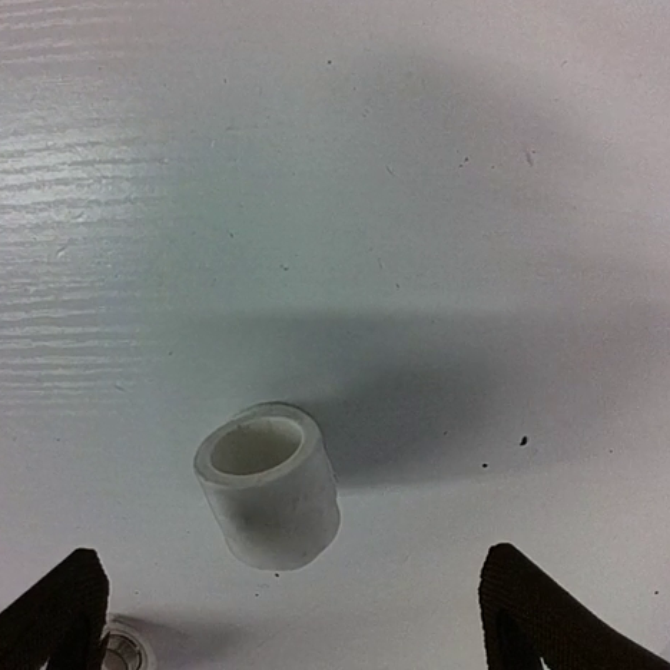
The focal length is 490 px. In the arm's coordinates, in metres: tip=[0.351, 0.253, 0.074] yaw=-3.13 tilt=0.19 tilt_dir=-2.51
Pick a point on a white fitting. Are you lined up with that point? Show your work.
White fitting: pixel (239, 458)
Going straight down, the gripper lands at: (288, 505)
Gap right in the picture ≈ -0.011 m
Gap up in the picture ≈ 0.004 m
Picture right, in the arm's axes = (cos(yaw), sin(yaw)) = (cos(-3.13), sin(-3.13)) = (-1.000, -0.012)
Picture up, in the arm's axes = (-sin(yaw), cos(yaw)) = (0.012, -1.000)
Move = gap right · picture right + gap up · picture up = -0.011 · (-1.000, -0.012) + 0.004 · (0.012, -1.000) = (0.011, -0.004) m
Goal = tip + move = (0.351, 0.253) + (0.011, -0.004) = (0.362, 0.249) m
Distance to move = √(0.011² + (-0.004)²) = 0.012 m
Lined up (within 0.02 m)? 0.012 < 0.02, so yes
